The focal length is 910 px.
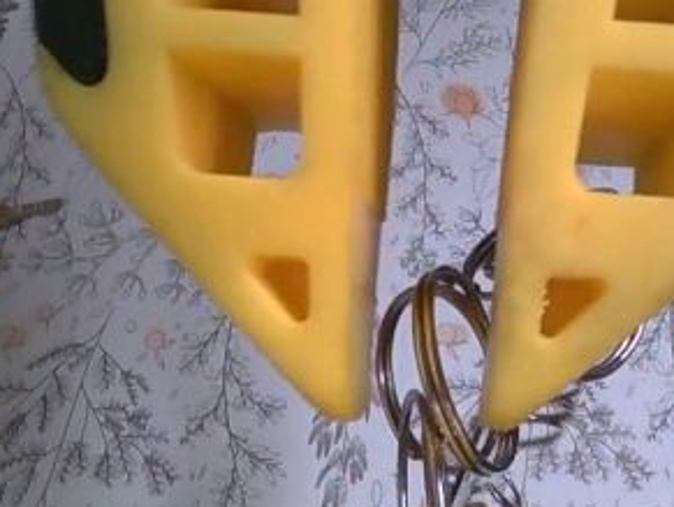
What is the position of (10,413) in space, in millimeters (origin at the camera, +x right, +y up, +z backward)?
(-143, -70, -415)

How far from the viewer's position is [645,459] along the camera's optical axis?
0.380m

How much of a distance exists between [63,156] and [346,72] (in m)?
0.426

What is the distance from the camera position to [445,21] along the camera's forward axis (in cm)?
49.0

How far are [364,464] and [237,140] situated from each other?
1.041ft

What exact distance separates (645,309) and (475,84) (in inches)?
16.15

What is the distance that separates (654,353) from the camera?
39.9cm

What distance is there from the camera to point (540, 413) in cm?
39.0

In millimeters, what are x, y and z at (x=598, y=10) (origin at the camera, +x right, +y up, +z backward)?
(20, 18, -66)

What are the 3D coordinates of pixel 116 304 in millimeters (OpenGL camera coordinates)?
(-102, -23, -434)

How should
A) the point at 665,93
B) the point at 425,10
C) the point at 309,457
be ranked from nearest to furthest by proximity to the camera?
the point at 665,93, the point at 309,457, the point at 425,10

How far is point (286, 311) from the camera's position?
7.9cm

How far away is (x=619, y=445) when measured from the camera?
38.3 cm

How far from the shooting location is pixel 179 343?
1.385 feet

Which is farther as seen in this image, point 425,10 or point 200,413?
point 425,10

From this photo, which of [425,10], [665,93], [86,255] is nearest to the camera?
[665,93]

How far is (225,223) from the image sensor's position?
0.249 feet

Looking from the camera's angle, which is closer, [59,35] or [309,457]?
[59,35]

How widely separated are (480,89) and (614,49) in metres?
0.412

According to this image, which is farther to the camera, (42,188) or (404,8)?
(404,8)

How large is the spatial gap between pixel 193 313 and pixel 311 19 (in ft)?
1.202

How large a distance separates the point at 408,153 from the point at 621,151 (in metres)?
0.370

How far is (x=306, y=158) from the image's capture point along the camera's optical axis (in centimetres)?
7.3
